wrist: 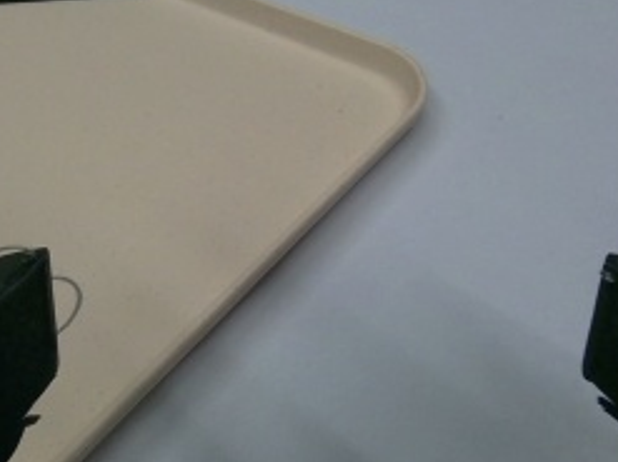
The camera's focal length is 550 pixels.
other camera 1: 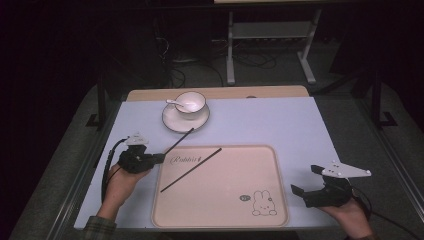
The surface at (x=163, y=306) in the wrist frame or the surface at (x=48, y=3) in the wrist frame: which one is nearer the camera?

the surface at (x=163, y=306) in the wrist frame

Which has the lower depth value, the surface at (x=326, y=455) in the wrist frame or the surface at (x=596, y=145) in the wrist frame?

the surface at (x=326, y=455) in the wrist frame

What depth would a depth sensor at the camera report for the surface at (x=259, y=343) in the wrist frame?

6.6 inches

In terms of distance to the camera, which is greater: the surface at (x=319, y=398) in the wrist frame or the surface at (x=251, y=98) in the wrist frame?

the surface at (x=251, y=98) in the wrist frame

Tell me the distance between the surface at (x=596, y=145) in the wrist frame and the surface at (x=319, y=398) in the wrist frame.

6.0 inches

